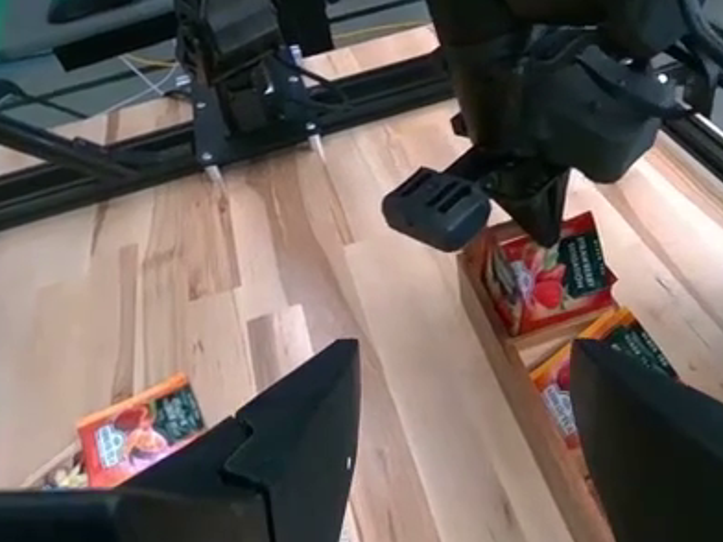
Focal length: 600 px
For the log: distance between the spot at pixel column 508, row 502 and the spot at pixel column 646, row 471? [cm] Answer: 28.5
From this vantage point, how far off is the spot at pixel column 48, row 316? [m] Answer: 0.520
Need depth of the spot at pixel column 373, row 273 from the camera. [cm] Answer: 48.0
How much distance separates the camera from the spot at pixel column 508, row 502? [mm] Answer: 335
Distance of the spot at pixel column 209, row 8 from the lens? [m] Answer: 0.502
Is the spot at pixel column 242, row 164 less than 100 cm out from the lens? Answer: yep
